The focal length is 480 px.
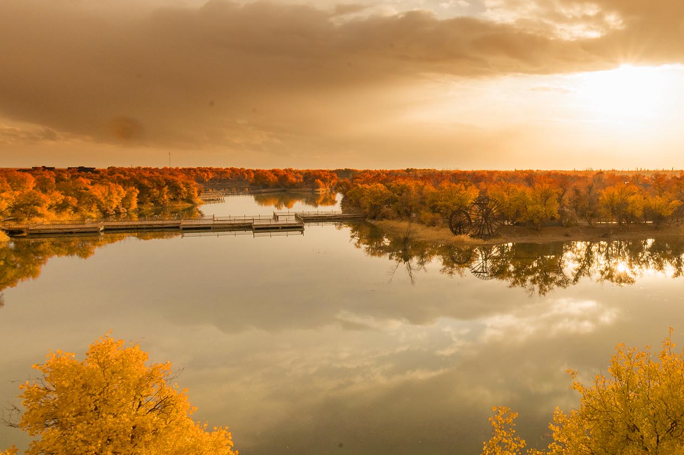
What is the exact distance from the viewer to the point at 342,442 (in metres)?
33.3

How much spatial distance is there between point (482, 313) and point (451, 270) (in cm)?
2277

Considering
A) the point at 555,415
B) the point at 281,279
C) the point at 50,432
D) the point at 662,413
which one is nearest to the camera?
the point at 662,413

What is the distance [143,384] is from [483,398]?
2352cm

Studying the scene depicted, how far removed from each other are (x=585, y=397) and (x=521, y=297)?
41046 millimetres

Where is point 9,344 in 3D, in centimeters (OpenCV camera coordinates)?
(-2907, 1202, 6323)

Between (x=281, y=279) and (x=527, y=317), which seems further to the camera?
(x=281, y=279)

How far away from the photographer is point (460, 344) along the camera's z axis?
45363 mm

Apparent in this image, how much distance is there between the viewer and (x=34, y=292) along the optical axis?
280ft

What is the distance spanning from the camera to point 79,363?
69.3 ft

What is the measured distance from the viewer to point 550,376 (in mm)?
36090

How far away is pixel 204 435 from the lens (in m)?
21.1

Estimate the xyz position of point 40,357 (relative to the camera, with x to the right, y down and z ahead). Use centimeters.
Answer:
(-2455, 1255, 5830)

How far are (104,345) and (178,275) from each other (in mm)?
69621

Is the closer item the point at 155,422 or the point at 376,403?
the point at 155,422

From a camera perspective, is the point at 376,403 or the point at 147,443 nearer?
the point at 147,443

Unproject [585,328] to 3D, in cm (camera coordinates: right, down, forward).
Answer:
(2573, 1088, 4399)

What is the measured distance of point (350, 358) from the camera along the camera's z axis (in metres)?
46.8

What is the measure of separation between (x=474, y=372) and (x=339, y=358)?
13.3 m

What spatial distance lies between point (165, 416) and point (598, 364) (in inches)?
1280

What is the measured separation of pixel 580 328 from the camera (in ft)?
145

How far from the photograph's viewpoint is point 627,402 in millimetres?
17051

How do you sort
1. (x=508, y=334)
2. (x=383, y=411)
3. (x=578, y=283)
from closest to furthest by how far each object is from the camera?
1. (x=383, y=411)
2. (x=508, y=334)
3. (x=578, y=283)
